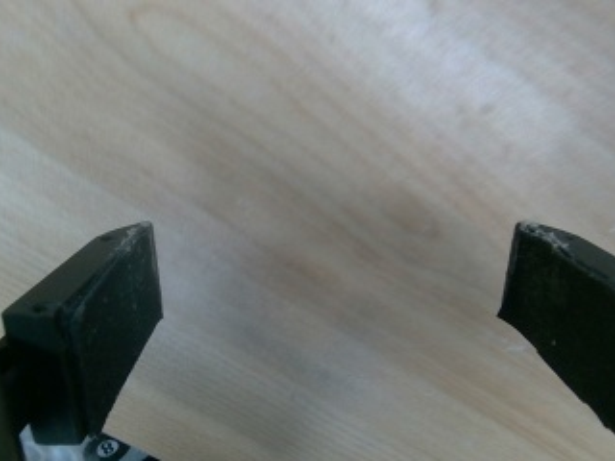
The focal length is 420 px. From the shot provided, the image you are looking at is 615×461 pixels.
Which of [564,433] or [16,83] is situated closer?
[16,83]

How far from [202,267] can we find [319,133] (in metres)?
0.05

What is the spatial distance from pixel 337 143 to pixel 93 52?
0.07 m

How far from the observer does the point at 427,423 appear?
14.7cm

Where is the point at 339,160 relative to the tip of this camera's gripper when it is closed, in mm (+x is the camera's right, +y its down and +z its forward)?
(0, -26, 7)

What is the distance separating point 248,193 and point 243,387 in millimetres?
68

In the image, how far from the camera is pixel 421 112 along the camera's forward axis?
115 millimetres

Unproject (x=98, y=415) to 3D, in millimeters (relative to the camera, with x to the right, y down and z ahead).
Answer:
(-35, 31, 69)

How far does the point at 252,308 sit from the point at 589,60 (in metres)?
0.12

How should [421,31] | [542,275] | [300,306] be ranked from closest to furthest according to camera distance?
[542,275], [421,31], [300,306]

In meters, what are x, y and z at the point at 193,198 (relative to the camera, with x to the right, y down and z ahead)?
(-0.033, -0.009, 0.122)

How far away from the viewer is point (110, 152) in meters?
0.12

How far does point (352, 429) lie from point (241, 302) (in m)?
0.06

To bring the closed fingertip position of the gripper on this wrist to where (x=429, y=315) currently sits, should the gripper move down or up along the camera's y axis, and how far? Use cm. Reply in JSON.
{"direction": "down", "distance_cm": 2.1}

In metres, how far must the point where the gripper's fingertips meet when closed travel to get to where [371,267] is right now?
0.02

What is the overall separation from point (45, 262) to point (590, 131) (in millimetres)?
166

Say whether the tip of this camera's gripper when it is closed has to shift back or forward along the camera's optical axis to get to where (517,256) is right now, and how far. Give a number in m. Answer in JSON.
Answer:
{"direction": "back", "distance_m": 0.021}

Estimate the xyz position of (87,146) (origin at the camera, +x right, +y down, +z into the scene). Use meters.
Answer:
(-0.062, -0.024, 0.118)

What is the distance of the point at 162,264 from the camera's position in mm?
129

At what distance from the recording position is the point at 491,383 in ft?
0.47

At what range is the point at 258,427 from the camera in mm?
147

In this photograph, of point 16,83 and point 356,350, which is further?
point 356,350

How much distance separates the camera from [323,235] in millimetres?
126

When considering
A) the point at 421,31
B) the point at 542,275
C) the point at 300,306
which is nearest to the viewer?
the point at 542,275

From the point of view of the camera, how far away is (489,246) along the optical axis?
0.417ft

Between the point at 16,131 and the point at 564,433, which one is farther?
the point at 564,433

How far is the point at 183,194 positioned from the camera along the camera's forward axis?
122 mm
